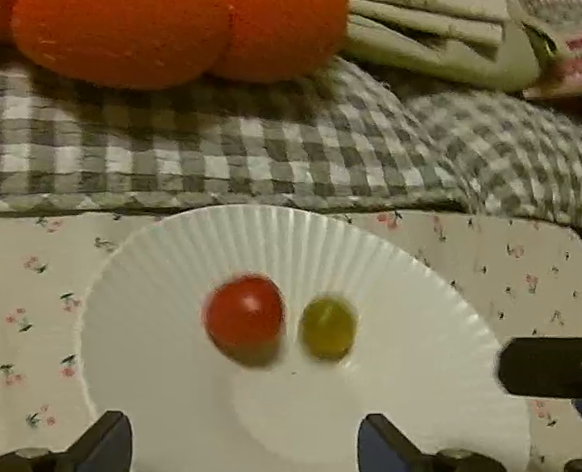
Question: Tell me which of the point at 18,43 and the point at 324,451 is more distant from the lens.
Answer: The point at 18,43, by depth.

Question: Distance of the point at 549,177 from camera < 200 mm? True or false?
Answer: false

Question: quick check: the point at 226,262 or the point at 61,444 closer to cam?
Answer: Should be the point at 61,444.

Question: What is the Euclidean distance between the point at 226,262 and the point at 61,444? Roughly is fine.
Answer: 128 mm

